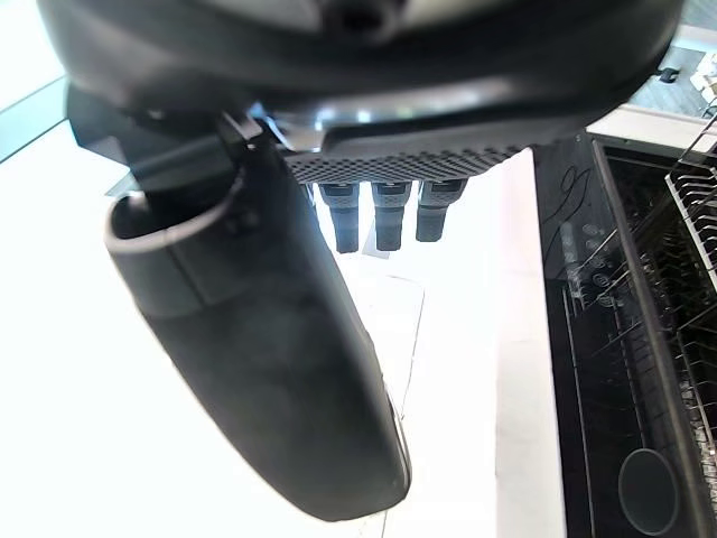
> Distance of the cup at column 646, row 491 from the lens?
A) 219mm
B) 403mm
A
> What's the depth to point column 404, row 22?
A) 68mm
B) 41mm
B
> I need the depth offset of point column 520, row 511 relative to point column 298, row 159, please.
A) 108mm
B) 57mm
A
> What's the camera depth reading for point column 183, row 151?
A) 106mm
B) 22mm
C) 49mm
C
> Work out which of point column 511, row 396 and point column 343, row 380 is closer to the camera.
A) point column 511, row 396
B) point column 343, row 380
B
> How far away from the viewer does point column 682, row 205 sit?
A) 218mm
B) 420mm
B
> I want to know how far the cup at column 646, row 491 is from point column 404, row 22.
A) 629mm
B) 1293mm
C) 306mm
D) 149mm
C
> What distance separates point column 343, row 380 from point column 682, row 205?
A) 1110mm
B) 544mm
B
